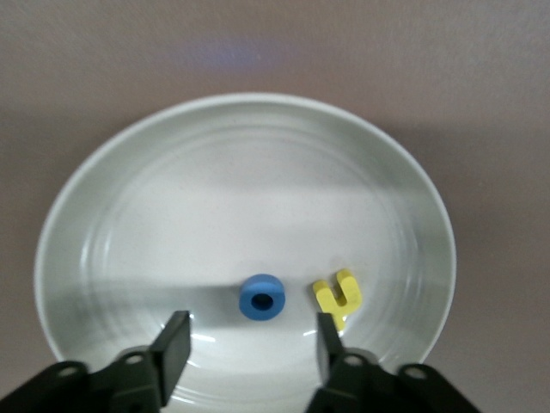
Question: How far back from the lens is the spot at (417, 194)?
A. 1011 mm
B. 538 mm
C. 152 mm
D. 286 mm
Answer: C.

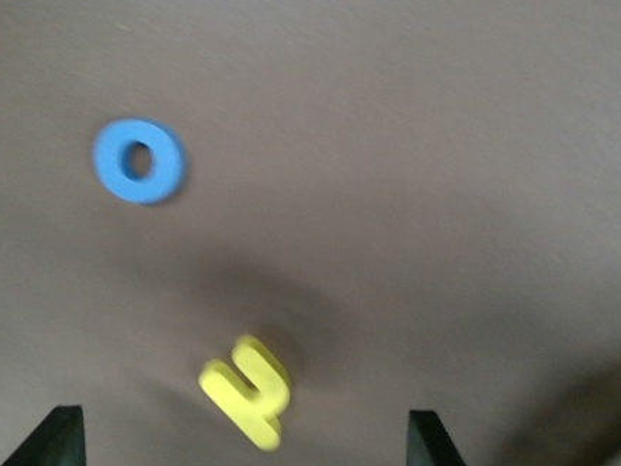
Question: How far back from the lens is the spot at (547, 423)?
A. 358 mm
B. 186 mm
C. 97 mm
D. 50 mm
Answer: B.

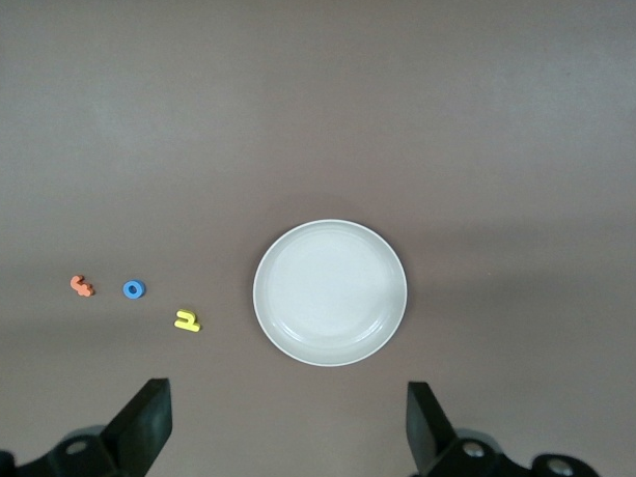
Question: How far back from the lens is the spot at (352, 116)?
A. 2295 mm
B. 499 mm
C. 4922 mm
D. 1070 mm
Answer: B.

